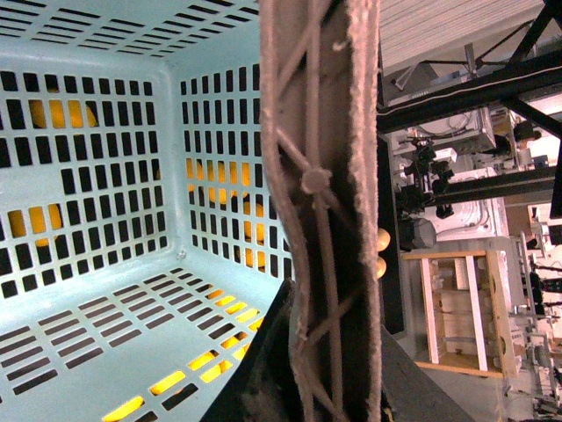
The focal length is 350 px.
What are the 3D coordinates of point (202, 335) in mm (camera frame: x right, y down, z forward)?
(-61, 94, 275)

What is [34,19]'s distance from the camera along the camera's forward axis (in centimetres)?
21.1

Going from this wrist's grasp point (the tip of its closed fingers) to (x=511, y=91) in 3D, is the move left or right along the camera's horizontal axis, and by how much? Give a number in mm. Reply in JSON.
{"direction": "right", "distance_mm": 637}

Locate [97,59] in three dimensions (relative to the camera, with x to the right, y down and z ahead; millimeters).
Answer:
(-149, -127, 282)

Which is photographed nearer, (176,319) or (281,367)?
(281,367)

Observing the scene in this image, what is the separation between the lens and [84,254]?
0.311 metres

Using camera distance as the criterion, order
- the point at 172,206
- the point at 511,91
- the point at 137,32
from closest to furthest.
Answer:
the point at 137,32, the point at 172,206, the point at 511,91

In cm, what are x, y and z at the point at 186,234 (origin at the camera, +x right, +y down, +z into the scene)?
(-9.9, 2.0, 37.0)

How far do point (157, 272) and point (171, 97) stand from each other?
17.2 cm

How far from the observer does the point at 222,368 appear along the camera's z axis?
250mm

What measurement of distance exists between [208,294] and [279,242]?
0.285 ft

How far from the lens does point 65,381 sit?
232 mm

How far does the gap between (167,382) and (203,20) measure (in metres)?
0.246

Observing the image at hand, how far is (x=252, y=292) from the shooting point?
0.320m

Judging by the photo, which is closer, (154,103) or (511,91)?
(154,103)

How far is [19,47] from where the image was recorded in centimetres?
24.4

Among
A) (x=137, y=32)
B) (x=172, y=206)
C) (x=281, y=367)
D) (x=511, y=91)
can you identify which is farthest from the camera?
(x=511, y=91)

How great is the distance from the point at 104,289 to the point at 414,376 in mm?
319

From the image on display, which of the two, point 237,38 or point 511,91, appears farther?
point 511,91

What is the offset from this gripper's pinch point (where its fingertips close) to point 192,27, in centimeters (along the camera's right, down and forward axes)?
(-7.1, -15.4, 14.4)

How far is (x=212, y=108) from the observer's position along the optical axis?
0.305 meters

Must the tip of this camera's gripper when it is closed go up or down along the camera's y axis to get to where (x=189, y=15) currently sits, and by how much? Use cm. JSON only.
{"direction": "up", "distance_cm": 15.1}

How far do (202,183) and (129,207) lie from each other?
0.072m

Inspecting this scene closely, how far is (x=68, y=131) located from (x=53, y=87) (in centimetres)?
3.4

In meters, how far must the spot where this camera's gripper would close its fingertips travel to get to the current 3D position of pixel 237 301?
0.224

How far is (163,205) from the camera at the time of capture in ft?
1.170

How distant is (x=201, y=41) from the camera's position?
0.906ft
